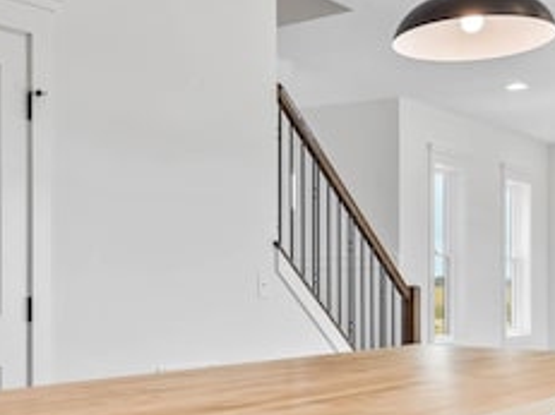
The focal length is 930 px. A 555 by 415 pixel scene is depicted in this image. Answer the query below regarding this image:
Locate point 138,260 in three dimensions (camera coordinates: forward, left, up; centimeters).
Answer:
(369, 56, -21)

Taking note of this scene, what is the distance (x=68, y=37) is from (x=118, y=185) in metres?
0.60

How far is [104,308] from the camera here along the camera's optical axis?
351cm

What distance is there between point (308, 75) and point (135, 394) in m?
5.37

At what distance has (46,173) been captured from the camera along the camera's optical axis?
129 inches

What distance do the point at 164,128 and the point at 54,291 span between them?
930 mm

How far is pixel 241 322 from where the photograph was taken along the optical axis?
167 inches

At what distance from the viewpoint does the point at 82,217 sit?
136 inches

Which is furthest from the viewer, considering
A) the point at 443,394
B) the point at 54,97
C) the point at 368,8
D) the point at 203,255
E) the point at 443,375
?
the point at 368,8

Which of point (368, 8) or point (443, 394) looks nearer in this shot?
point (443, 394)

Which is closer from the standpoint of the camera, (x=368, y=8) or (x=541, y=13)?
(x=541, y=13)

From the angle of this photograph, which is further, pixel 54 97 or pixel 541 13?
pixel 54 97

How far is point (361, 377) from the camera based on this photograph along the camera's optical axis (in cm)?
226

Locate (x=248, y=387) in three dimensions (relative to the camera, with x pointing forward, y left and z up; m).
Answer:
(2.03, 0.07, -0.40)

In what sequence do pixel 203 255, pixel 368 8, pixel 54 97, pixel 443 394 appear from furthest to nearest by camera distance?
pixel 368 8, pixel 203 255, pixel 54 97, pixel 443 394

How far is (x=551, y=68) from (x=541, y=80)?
37 centimetres

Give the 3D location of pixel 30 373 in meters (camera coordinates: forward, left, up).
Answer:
(3.17, 0.88, -0.59)

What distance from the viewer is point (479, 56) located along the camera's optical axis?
9.47ft

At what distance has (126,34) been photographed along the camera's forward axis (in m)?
3.74

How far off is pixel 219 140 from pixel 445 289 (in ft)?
15.2

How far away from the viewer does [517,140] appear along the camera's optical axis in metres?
9.80

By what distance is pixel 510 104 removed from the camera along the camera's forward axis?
8251 mm

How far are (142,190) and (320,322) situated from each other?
1.49m
